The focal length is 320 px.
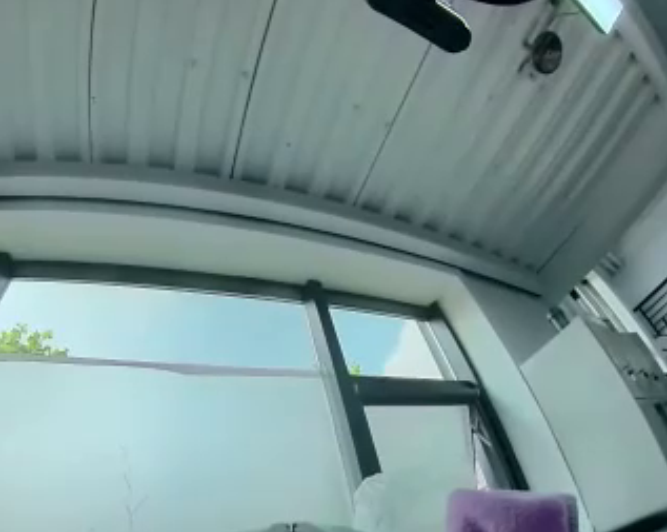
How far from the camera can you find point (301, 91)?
4.794 feet

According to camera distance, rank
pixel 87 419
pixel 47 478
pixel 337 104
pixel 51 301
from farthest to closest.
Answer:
pixel 337 104, pixel 51 301, pixel 87 419, pixel 47 478

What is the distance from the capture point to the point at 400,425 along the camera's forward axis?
4.200 feet

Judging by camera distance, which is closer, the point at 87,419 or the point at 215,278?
the point at 87,419

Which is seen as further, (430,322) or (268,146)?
(430,322)

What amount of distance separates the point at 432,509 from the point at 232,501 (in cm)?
71.7

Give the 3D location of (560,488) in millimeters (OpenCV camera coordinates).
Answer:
(1040, 863, 1016)

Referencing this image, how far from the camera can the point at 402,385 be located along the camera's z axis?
4.642ft

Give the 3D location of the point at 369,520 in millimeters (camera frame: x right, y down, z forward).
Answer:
(78, 427, 428)

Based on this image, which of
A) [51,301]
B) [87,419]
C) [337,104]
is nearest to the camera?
[87,419]

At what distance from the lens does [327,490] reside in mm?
936

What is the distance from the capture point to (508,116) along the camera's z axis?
173.6 cm

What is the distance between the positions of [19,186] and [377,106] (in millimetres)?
1707

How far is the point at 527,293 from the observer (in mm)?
2398

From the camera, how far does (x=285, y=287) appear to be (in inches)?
67.57

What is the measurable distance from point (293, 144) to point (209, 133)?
1.318ft

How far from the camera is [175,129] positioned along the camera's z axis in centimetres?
139.7

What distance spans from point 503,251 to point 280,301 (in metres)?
1.738

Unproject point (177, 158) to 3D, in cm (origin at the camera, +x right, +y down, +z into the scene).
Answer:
(-73.2, -56.1, 147.7)

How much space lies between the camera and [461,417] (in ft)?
4.839

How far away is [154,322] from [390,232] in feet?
4.274

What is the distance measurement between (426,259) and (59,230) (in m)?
1.966
